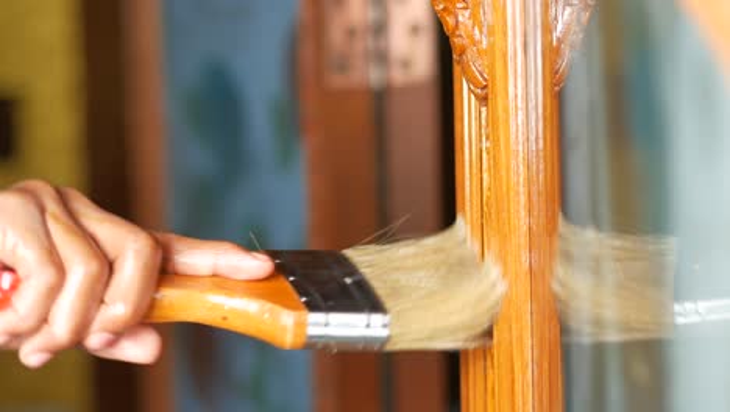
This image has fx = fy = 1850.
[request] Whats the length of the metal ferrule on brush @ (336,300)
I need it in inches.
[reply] 2.2 in.
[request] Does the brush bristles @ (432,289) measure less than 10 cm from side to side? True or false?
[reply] True.
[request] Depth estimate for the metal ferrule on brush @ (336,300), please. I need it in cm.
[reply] 78.0 cm.
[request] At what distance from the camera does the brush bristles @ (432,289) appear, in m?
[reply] 0.811 m.
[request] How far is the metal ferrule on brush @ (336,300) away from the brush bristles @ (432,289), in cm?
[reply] 5.2 cm.
